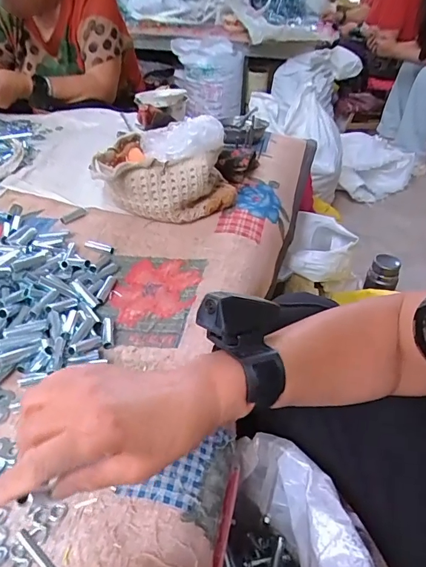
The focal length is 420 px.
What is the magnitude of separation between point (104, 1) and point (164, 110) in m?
0.411

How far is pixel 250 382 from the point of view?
11.99 inches

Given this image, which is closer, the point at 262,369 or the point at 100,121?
the point at 262,369

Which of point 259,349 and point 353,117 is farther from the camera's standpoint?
point 353,117

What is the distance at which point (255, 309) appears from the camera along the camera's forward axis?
1.093ft

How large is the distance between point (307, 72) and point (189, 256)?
7.010 ft

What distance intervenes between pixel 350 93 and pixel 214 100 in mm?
826

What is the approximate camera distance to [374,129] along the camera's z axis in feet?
8.266

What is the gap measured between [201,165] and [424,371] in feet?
1.310

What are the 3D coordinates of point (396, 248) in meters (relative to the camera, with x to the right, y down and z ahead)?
(0.738, -0.140, 1.702)

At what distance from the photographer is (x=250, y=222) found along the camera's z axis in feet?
2.149

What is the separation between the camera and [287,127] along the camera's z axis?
4.843ft

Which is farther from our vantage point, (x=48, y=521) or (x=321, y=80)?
(x=321, y=80)

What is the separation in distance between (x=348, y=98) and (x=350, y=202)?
991 mm

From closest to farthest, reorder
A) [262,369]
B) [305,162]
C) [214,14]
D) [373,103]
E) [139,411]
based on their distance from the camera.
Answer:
1. [139,411]
2. [262,369]
3. [305,162]
4. [214,14]
5. [373,103]

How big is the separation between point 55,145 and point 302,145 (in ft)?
1.795

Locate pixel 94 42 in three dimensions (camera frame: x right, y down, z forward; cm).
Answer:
(-31.0, -62.8, 109.9)

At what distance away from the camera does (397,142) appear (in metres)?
2.144

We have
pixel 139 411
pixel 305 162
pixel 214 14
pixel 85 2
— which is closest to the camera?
pixel 139 411

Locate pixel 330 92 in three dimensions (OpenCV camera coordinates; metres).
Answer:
(0.647, -1.053, 2.320)

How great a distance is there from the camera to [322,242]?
3.459 feet

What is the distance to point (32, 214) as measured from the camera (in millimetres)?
688

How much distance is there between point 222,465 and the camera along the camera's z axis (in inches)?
14.72
